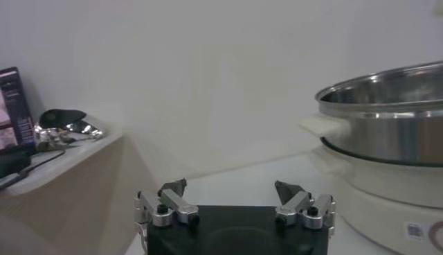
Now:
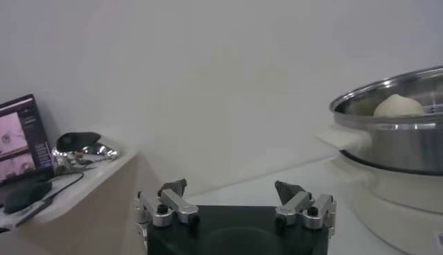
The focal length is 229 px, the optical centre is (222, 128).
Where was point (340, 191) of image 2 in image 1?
[322, 183]
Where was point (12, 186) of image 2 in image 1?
out of view
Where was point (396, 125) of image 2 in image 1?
[377, 114]
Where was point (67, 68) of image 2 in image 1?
[54, 43]
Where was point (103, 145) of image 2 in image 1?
[88, 125]
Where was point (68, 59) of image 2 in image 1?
[56, 33]
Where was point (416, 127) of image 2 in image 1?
[395, 117]
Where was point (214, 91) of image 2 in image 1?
[205, 77]
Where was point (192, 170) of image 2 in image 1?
[178, 156]
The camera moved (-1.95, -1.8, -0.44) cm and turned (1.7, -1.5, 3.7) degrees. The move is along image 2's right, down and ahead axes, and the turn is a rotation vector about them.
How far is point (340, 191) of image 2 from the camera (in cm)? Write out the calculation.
In image 1: (322, 183)
Lens distortion: small
With the camera's turn undone = (322, 183) rotated by (-1.7, 1.5, -3.7) degrees = (334, 184)
Disparity in y = 184 - 191 = -7 px, too small to triangulate
Depth ≈ 53.7 cm
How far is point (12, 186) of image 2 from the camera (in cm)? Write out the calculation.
In image 1: out of view, so can't triangulate
Depth ≈ 69.0 cm
